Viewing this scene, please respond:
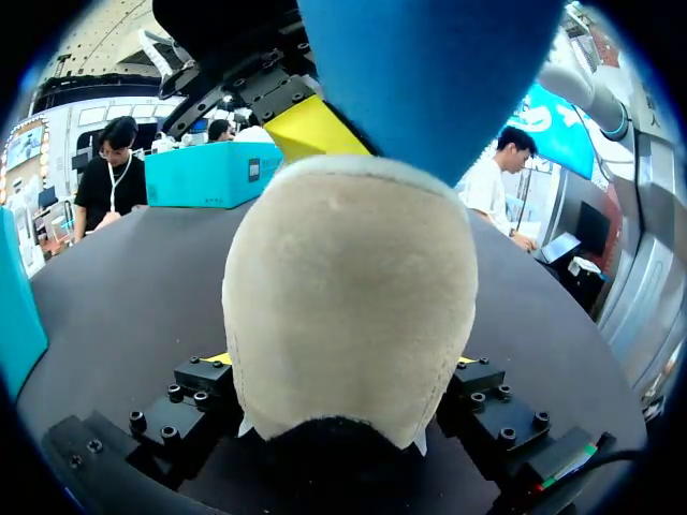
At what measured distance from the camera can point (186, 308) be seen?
15.9 cm

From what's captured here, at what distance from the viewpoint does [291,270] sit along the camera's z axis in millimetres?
46

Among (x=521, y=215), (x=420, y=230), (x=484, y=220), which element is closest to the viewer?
(x=420, y=230)

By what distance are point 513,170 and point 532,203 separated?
1.71 meters

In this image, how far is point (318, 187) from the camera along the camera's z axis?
0.04 meters

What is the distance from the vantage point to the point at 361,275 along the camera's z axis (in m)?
0.04

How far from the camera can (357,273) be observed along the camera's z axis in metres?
0.04

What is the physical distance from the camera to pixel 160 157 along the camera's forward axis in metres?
0.37

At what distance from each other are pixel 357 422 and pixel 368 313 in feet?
0.10

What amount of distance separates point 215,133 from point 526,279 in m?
2.34

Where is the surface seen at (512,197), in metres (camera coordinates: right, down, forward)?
(1.983, -0.747, 2.002)

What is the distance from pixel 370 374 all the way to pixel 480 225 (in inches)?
23.33

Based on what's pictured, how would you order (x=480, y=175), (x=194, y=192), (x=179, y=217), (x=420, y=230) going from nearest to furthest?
(x=420, y=230), (x=179, y=217), (x=194, y=192), (x=480, y=175)

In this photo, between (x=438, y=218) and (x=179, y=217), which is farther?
(x=179, y=217)

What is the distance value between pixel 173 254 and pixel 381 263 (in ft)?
0.96

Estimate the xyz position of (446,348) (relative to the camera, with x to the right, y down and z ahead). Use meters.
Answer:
(0.026, 0.022, 0.050)

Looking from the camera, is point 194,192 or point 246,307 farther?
point 194,192

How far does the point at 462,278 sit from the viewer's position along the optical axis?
48 millimetres

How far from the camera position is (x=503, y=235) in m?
0.46

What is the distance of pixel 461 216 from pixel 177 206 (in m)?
0.58

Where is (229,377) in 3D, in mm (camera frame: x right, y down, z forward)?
(-40, 41, 66)

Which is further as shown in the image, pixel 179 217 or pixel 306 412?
pixel 179 217

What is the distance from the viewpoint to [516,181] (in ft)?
8.68
